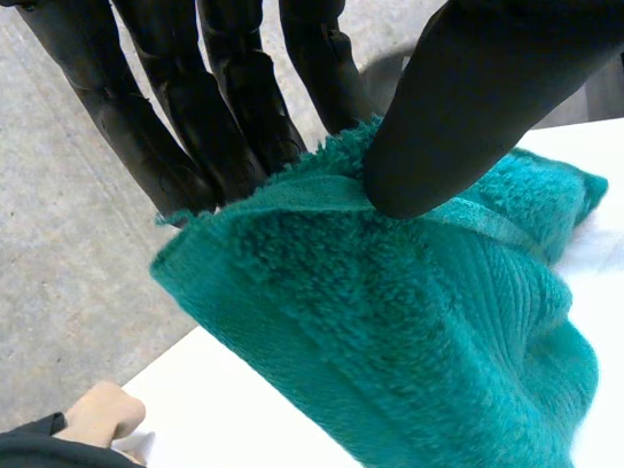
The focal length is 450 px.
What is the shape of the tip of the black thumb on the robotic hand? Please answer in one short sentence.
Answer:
The tip of the thumb is rounded.
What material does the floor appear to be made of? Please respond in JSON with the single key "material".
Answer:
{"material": "concrete"}
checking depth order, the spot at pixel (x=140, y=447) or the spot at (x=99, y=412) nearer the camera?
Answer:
spot at (x=99, y=412)
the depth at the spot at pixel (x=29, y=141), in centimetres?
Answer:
62.8
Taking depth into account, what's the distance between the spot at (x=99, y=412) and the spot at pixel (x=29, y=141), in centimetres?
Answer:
40.2
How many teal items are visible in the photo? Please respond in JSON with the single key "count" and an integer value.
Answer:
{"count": 1}
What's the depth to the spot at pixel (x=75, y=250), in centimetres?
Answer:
67.2
